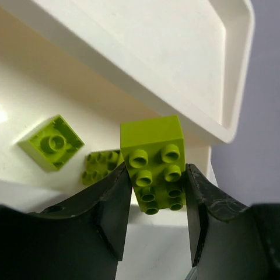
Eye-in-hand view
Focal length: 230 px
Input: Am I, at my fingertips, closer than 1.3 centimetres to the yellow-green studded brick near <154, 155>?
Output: no
